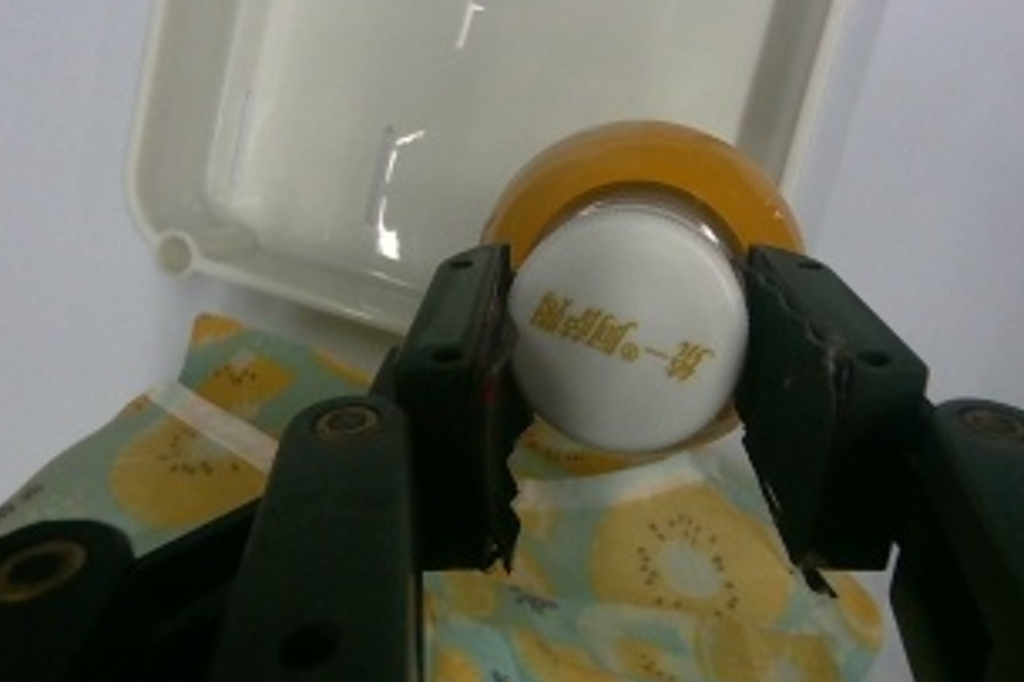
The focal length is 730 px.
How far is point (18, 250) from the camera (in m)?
0.287
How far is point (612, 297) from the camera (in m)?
0.093
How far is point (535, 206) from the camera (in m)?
0.124
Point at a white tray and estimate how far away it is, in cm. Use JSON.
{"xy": [411, 25], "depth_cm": 25.2}
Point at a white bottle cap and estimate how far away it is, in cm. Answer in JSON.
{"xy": [626, 293], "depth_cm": 9.3}
